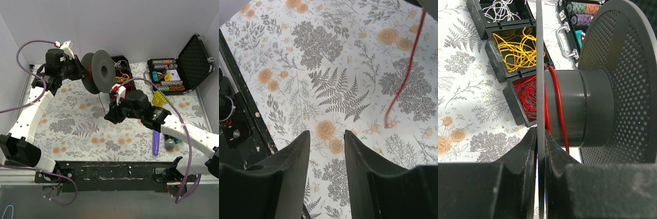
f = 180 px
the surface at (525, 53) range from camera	50.5 cm
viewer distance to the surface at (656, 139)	10.7 cm
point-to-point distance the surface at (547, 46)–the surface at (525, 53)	10.4 cm
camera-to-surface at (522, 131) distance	47.9 cm
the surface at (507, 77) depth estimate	39.9 cm
